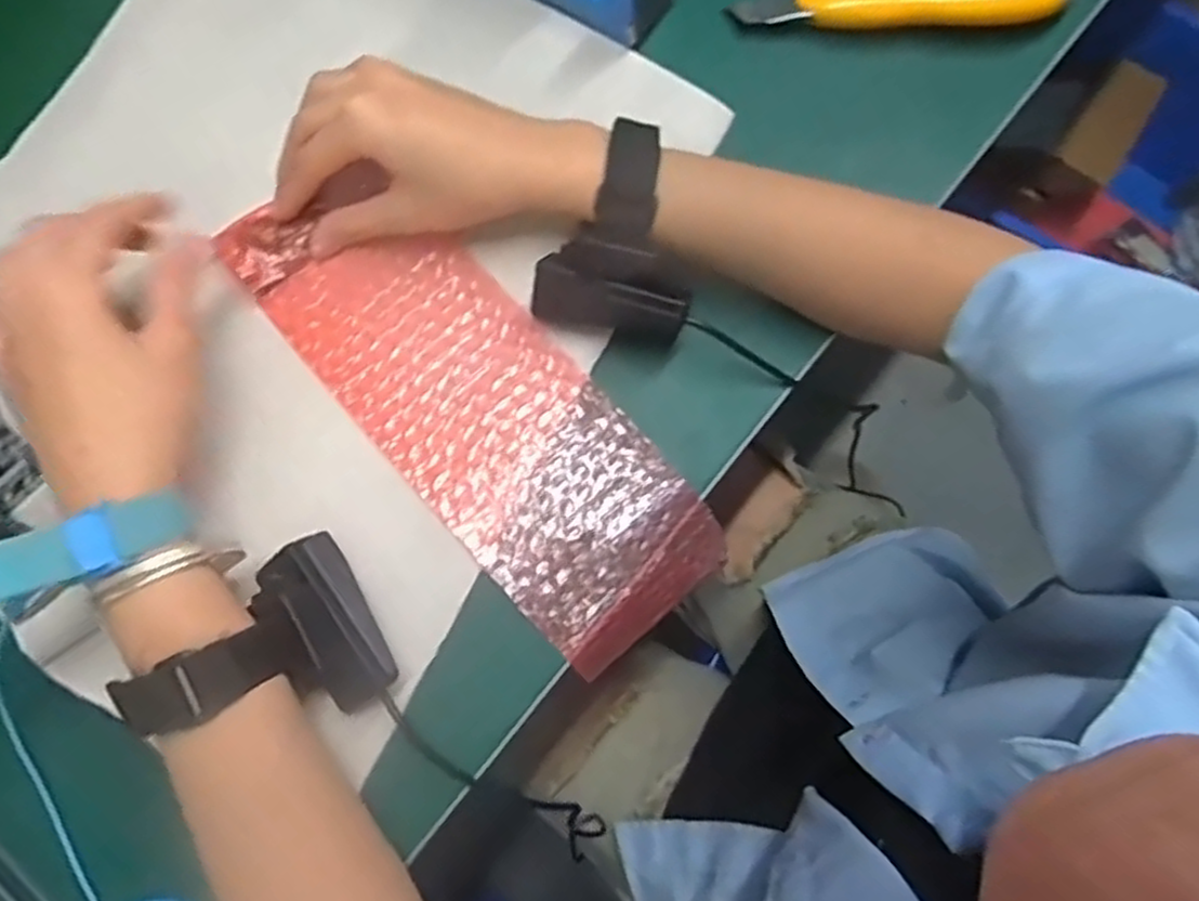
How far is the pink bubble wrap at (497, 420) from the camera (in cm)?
38.1
